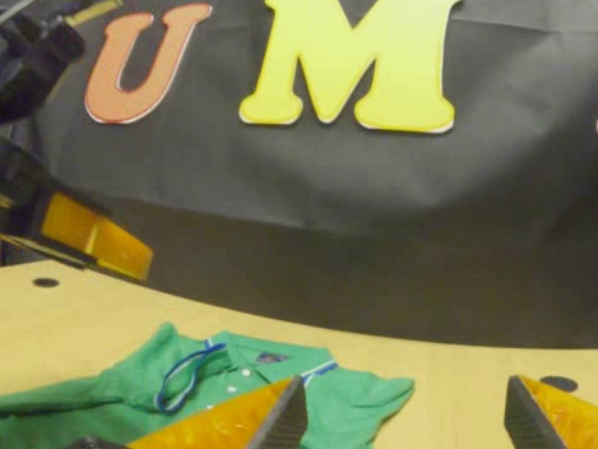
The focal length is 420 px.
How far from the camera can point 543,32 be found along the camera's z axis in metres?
0.47

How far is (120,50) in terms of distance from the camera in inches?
31.58

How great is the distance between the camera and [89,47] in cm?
84.5

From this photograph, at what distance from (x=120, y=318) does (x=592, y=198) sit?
0.74 m

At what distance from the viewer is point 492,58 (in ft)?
1.64

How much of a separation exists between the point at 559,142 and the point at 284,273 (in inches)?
18.29

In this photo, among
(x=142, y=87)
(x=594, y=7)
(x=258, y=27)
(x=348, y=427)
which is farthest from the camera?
(x=142, y=87)

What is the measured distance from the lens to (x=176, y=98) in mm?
712

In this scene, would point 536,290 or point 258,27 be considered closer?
point 536,290

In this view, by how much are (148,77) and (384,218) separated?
580 millimetres

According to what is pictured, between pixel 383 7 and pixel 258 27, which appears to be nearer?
pixel 383 7

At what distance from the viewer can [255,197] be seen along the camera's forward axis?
0.63m

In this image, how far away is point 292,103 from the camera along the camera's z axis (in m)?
0.62

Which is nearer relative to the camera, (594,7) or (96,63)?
(594,7)

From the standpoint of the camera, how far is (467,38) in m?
0.52

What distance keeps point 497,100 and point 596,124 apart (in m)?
0.15

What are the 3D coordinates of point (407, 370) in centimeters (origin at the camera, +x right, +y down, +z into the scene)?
(13.4, 22.3, 50.0)

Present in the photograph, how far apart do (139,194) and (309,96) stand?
0.37m

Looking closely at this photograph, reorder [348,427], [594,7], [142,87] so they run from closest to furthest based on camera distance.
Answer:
[348,427] < [594,7] < [142,87]

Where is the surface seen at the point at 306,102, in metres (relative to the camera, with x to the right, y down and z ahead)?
(0.005, -0.212, 0.610)

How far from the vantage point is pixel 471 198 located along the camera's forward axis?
51.6 cm

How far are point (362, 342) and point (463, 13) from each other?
60.6 cm

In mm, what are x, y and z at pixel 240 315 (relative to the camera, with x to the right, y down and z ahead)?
(-106, 174, 682)
